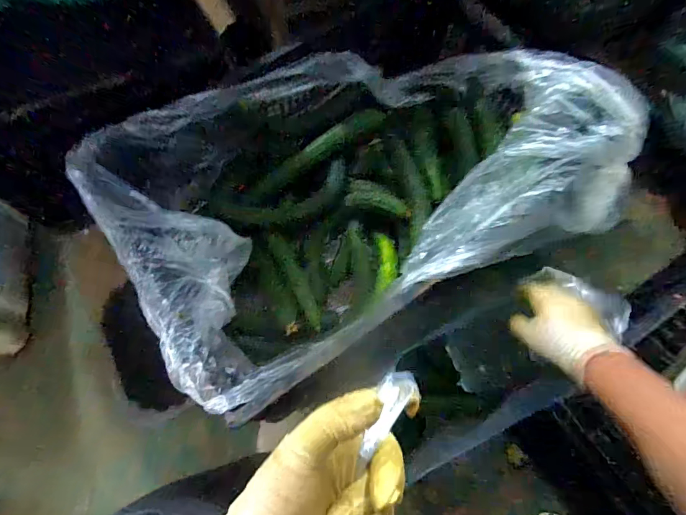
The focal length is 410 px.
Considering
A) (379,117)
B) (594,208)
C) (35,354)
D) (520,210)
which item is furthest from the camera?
(35,354)

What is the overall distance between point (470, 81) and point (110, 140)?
530 millimetres

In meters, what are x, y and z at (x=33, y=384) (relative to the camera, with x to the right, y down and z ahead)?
(-0.605, 0.247, 0.796)

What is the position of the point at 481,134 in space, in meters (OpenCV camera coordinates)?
(0.219, -0.193, 0.640)

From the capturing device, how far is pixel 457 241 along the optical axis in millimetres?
476

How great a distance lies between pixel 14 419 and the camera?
769 millimetres

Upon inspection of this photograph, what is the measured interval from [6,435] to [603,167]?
3.534 feet

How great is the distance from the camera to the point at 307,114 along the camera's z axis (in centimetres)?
67.2

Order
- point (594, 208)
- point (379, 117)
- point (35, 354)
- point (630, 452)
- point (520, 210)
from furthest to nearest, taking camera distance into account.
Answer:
point (35, 354), point (379, 117), point (594, 208), point (520, 210), point (630, 452)

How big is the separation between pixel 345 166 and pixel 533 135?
0.291 meters

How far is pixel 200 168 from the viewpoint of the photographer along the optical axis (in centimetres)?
60.1

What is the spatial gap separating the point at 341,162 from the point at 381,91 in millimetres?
140

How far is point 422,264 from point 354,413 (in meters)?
0.268

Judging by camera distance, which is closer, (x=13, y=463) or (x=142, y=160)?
(x=142, y=160)

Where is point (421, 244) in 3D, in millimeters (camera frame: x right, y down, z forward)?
(96, -16, 499)

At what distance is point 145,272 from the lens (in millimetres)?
460

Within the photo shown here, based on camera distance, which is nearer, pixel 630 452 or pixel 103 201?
pixel 630 452

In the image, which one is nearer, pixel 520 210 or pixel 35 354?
pixel 520 210

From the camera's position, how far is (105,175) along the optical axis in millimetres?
507

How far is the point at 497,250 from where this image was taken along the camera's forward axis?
0.488 metres

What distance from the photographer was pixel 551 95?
0.523 meters

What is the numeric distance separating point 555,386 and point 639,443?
0.084m

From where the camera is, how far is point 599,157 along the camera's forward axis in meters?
0.491
